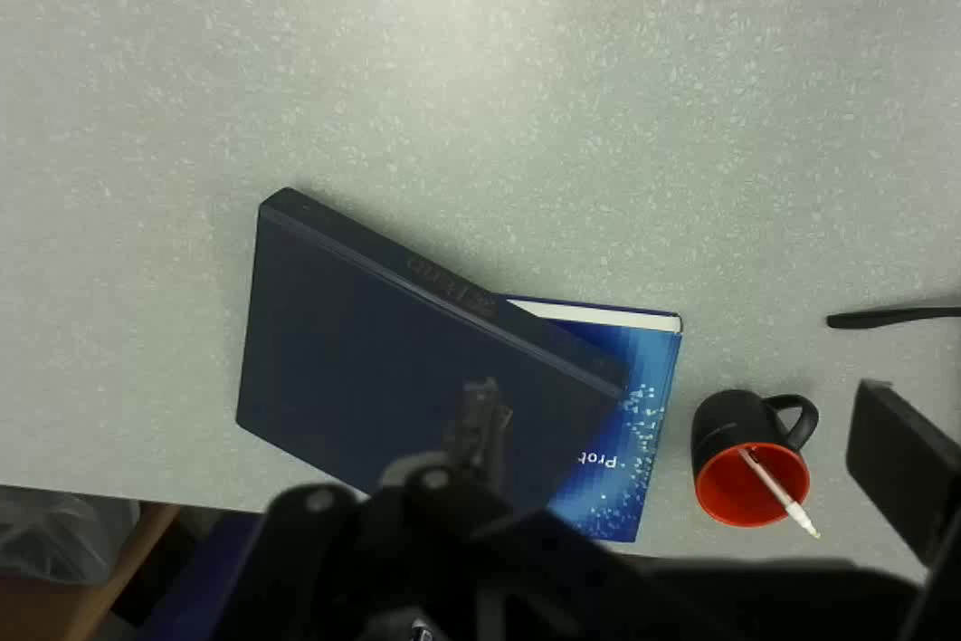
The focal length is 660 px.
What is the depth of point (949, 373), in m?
0.569
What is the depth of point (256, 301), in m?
0.527
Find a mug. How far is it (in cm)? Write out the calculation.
Position in the image: (737, 422)
Edges: (746, 526), (757, 396)
Span in the image = √((757 - 746)² + (526 - 396)²) = 130 px
Actual span ≈ 10.9 cm
Distance = focal length × actual span / span in the image = 660 × 10.9 / 130 = 55.3 cm
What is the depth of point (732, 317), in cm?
55.5
